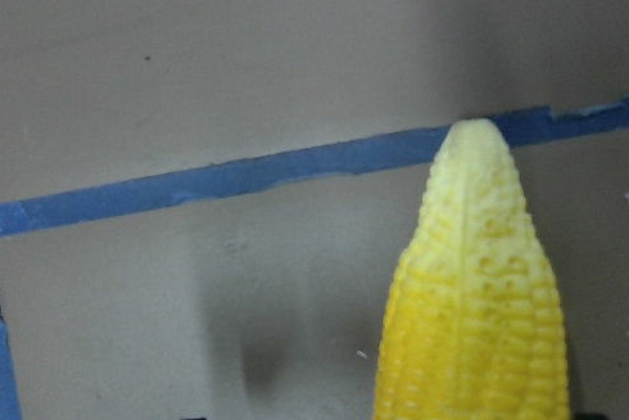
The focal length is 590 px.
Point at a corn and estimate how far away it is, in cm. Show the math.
Location: (478, 371)
Opposite edges: (384, 321), (564, 321)
Size in pixels = 564 − 384 = 180 px
Actual size ≈ 4.2 cm
Distance = focal length × actual size ÷ size in pixels = 590 × 4.2 ÷ 180 = 13.8 cm
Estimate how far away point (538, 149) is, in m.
0.165
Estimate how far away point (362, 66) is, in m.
0.170
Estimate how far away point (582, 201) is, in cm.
16.4
